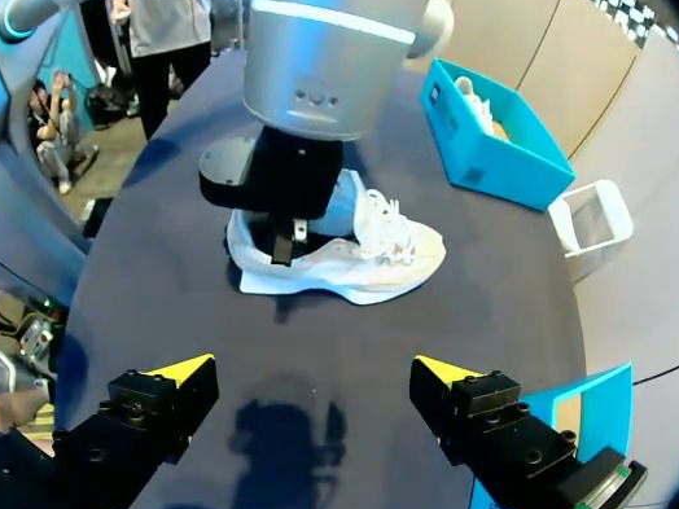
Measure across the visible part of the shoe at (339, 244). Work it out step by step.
True size ≈ 22.5 cm
Edge pixels: (241, 281), (408, 219)
Size in the image = √((408 − 241)² + (281 − 219)²) = 178 px
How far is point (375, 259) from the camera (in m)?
0.30
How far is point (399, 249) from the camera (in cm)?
30.8
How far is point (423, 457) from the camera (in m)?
0.27
